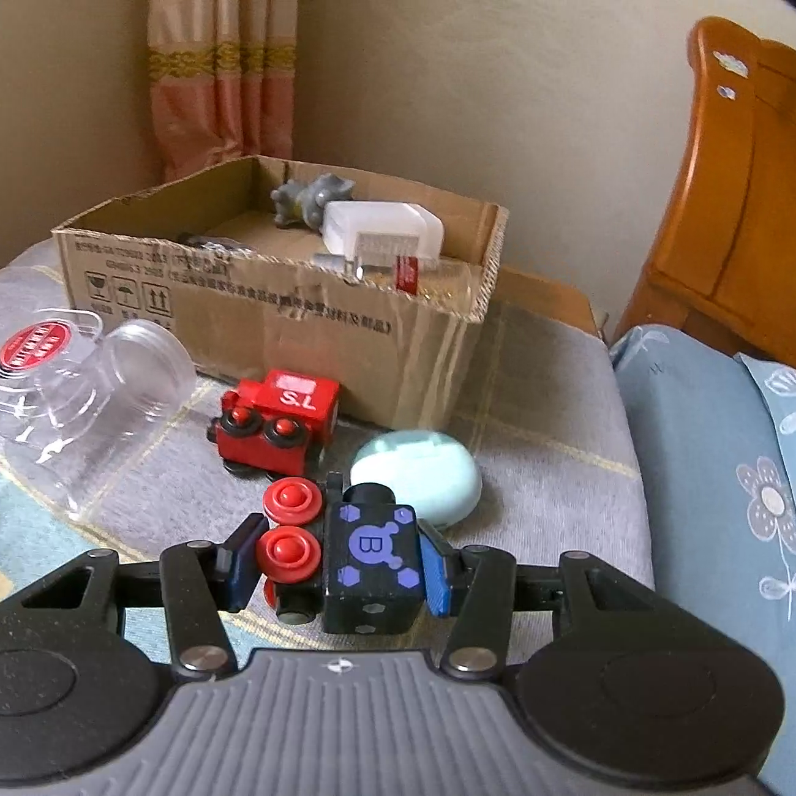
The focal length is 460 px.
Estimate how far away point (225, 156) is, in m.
0.640
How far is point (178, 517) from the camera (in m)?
0.189
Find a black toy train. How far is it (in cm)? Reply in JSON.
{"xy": [349, 564], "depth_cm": 11.8}
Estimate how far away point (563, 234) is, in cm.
78.1
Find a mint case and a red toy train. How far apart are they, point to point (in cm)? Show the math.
Mint case: pixel (417, 475), depth: about 19.2 cm
Red toy train: pixel (279, 423), depth: about 19.4 cm
Offset in the image plane: about 6.3 cm
Depth offset = 19.4 - 19.2 = 0.2 cm
Total distance = sqrt(offset in the image plane^2 + depth offset^2) = sqrt(6.3^2 + 0.2^2) = 6.3 cm
